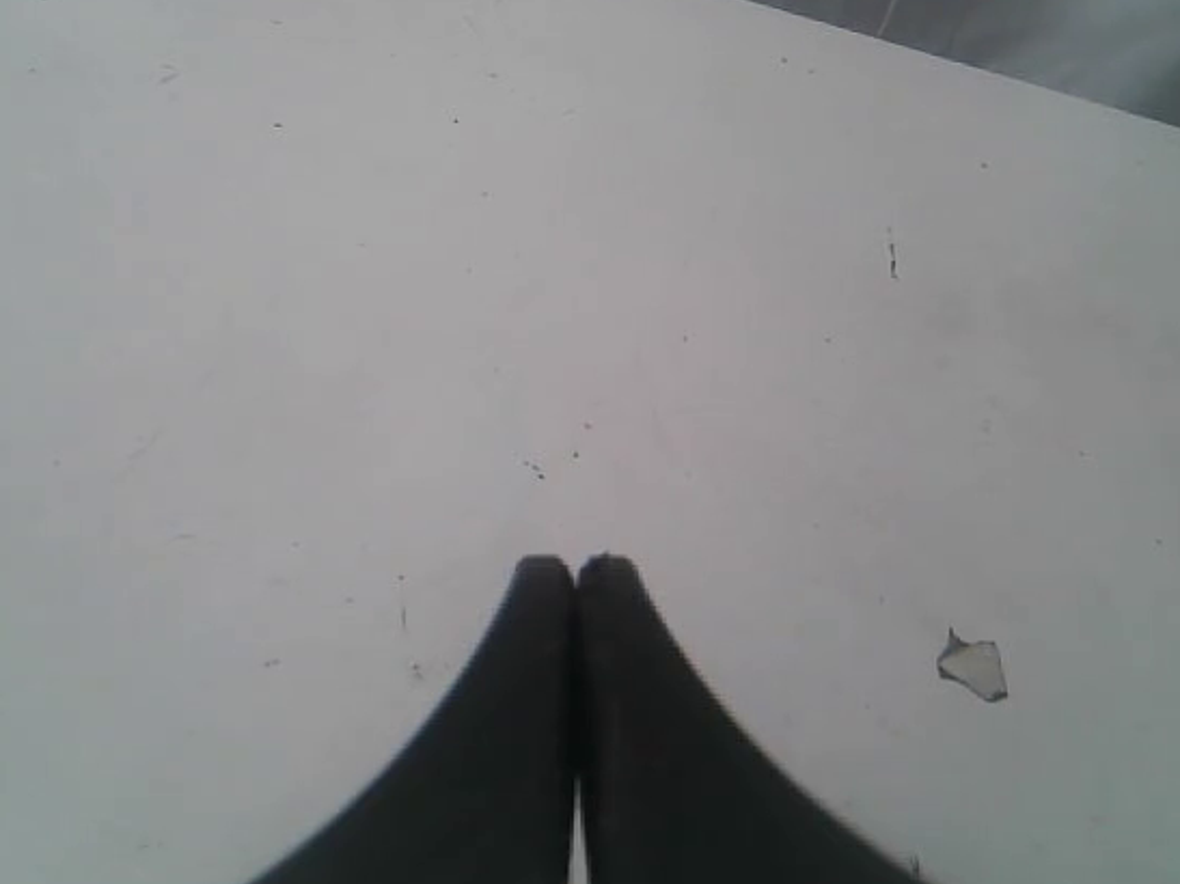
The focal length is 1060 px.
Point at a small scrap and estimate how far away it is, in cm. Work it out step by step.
Position in the image: (973, 667)
Opposite edges: (941, 651), (1004, 678)
Size in the image = sqrt((1004 - 941)^2 + (678 - 651)^2) = 69 px
Physical size ≈ 1.9 cm
Depth = focal length * physical size / size in the image = 1060 * 1.9 / 69 = 29.2 cm
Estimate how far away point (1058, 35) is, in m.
0.685
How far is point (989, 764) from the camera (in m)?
0.278
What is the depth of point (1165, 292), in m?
0.493
